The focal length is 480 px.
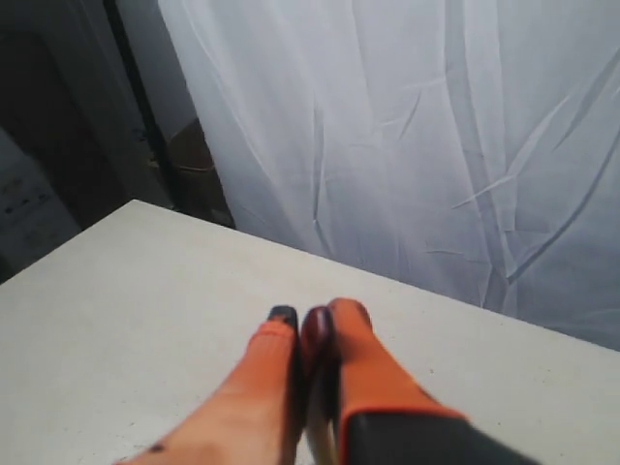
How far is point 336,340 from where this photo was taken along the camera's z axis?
0.313 feet

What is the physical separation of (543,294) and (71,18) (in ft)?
4.218

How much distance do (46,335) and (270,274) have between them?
25.2cm

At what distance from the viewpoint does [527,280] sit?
0.560 m

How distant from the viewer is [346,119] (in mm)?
587

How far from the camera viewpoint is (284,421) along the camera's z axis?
0.230 ft

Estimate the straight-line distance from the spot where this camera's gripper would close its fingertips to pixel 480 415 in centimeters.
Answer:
30.3

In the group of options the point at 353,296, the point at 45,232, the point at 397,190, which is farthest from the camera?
the point at 45,232

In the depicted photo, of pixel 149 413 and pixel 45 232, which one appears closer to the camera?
pixel 149 413

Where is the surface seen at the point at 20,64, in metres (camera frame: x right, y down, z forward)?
(-0.802, -0.413, 1.343)

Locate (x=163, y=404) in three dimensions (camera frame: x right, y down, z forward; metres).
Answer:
(-0.128, 0.169, 0.423)

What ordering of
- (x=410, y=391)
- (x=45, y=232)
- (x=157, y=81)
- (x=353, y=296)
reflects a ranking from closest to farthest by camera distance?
(x=410, y=391) < (x=353, y=296) < (x=157, y=81) < (x=45, y=232)

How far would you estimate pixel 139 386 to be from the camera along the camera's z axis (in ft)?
1.462

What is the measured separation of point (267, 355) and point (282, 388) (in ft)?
0.042

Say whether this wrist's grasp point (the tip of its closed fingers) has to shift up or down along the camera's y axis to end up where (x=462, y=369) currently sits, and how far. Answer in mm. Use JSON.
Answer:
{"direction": "down", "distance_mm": 97}

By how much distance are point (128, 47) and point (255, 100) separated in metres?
0.219

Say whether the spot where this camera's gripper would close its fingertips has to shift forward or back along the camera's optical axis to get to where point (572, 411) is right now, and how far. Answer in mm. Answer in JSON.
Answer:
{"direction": "forward", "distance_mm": 236}

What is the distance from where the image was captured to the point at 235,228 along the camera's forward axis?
854 millimetres

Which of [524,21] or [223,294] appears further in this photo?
[223,294]

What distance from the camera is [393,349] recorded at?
1.410 feet

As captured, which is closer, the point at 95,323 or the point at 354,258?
the point at 95,323

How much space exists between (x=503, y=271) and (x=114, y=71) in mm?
1137

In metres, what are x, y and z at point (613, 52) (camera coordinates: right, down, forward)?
(0.241, -0.126, 0.380)

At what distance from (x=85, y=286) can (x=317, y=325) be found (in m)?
0.565

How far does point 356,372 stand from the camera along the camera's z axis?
0.083 meters

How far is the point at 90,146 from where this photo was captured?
154.9 cm

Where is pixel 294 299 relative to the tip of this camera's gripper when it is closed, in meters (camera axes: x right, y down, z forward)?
(-0.017, 0.059, 0.385)
